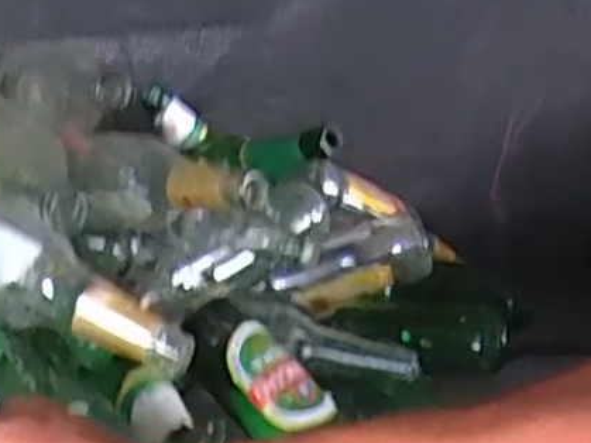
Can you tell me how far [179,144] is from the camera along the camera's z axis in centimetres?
88.2

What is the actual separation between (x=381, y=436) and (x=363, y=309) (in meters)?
0.524

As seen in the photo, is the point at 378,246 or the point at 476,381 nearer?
the point at 476,381

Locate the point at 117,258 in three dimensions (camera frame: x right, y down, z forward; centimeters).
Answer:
(-16.5, 3.5, 80.8)

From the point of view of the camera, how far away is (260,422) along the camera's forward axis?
683mm

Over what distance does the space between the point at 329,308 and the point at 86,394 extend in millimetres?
339

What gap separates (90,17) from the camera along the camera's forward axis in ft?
3.010

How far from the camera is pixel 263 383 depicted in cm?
67.6

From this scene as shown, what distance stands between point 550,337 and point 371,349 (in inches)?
10.31

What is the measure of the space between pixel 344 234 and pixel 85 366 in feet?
1.300

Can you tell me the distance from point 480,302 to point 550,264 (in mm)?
318

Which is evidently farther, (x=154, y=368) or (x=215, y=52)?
(x=215, y=52)

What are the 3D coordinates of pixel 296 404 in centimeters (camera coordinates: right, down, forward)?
(0.1, 14.2, 67.8)

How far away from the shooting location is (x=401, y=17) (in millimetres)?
1132

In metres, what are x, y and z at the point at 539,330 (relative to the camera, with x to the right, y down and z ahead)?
(0.251, 0.114, 0.924)

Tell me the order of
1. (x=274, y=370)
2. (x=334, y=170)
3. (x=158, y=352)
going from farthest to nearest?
(x=334, y=170) → (x=274, y=370) → (x=158, y=352)

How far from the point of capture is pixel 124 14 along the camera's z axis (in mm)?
927

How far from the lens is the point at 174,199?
61.9 cm

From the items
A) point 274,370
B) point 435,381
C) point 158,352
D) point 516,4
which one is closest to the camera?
point 158,352

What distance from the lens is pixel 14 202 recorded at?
58.2cm

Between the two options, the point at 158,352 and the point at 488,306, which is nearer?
the point at 158,352

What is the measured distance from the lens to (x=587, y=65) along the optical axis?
3.722ft

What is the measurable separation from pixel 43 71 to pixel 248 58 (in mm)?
262
